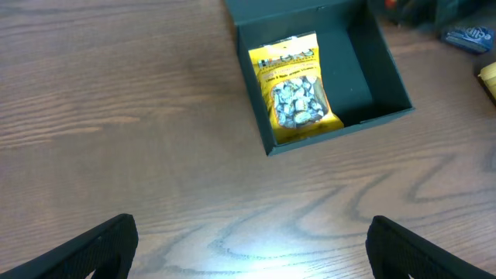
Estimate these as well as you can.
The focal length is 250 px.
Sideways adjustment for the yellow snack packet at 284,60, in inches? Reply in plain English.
Seen from the wrist camera, the yellow snack packet at 284,60 is offset from the fingertips by 2.2 in to the right.
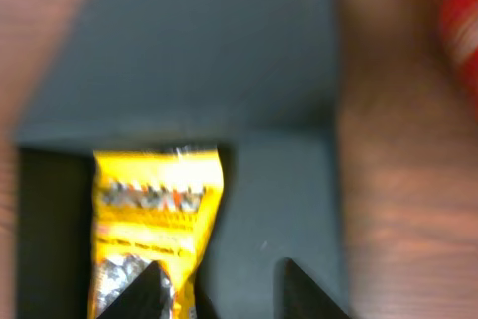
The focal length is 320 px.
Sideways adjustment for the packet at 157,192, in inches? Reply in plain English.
Seen from the wrist camera, the packet at 157,192 is offset from the fingertips by 1.8 in to the left.
